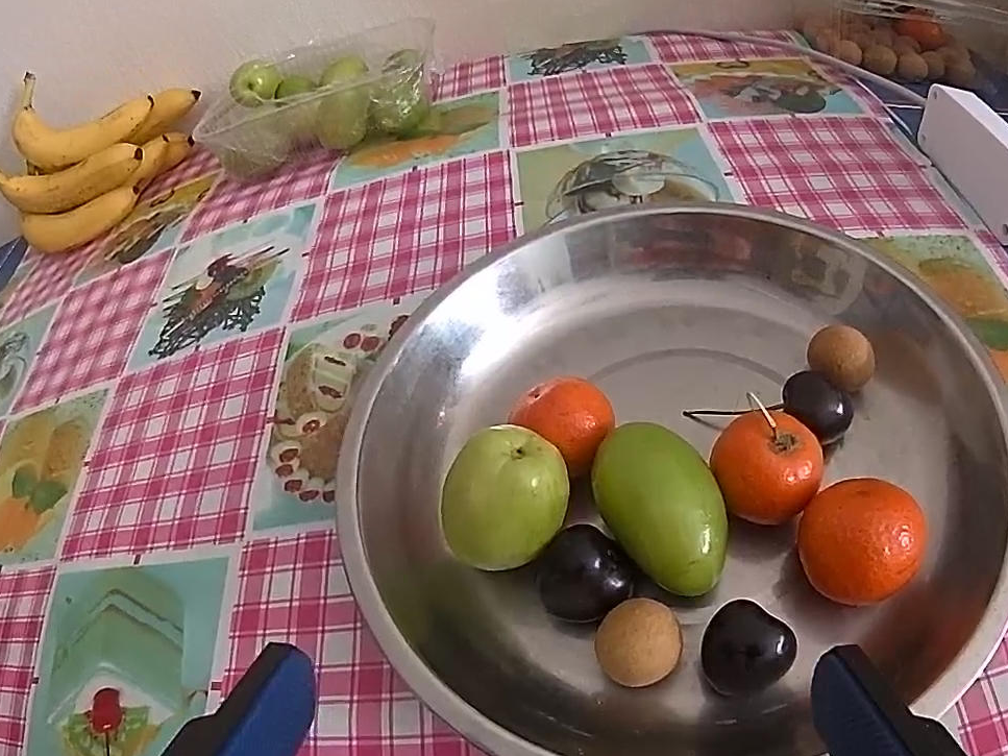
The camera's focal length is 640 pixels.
Q: Hmm, which would you say is smaller in real life, the steel bowl near x=674, y=310 or the green apple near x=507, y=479?
A: green apple
Q: Versus the green apple, is the steel bowl near x=674, y=310 closer or farther in camera depth?
A: farther
Q: Horizontally in the photo, is the path from the green apple to the white adapter to the right or to the left?
A: right
Q: To get the steel bowl near x=674, y=310 over to the white adapter, would it have to go right or left in the image?
A: right
